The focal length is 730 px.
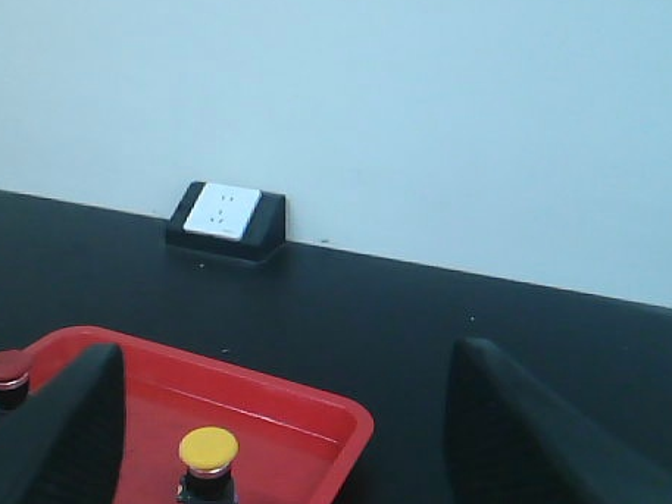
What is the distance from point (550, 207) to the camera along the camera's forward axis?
2.953 ft

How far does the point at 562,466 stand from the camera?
3.31 inches

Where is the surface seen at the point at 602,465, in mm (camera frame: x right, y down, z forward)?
(29, 23, 85)

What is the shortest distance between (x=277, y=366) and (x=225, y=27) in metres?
0.471

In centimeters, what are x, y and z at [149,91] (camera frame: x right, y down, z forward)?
(-26.6, -22.8, 101.7)

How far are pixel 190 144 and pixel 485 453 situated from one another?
967 millimetres

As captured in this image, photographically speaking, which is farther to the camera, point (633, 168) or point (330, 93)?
point (330, 93)

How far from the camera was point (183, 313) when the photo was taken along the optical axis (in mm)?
814

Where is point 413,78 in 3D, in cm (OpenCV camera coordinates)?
(9.5, -21.2, 89.1)

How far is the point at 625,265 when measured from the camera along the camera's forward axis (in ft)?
2.946

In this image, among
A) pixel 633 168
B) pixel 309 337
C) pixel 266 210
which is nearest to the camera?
pixel 309 337

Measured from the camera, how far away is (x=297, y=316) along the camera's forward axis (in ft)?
2.700

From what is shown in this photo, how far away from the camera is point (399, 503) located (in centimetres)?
55.8

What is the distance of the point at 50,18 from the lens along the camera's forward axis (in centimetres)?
102.1

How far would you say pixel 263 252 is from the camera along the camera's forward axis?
95.9cm

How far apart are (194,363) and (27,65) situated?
65.2cm

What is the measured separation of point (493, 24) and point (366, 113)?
18.5 cm

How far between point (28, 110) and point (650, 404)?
929mm

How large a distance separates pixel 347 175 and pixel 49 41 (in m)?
0.487

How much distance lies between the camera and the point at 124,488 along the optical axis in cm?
55.2

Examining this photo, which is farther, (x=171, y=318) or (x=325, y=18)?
(x=325, y=18)

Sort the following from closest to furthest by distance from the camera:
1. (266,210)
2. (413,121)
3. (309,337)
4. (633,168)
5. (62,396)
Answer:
(62,396), (309,337), (633,168), (413,121), (266,210)
